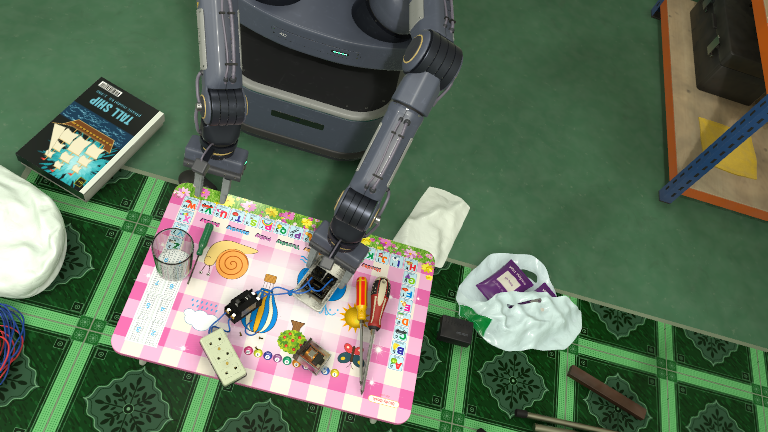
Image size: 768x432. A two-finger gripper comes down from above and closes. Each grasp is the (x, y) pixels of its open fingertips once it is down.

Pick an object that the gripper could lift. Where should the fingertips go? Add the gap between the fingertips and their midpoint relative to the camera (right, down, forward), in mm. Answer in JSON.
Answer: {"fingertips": [[353, 311], [386, 313]], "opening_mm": 71, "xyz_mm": [-30, 204, 1422]}

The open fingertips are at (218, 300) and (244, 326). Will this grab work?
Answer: Yes

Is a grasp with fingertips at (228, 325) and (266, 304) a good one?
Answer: No

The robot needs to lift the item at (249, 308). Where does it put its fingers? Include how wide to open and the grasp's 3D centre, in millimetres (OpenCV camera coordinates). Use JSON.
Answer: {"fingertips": [[221, 311], [264, 300]], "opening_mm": 88, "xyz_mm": [-282, 181, 1346]}

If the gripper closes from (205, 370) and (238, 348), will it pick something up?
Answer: Yes

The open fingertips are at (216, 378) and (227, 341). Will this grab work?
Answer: No

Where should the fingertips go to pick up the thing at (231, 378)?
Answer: [[206, 369], [238, 351]]

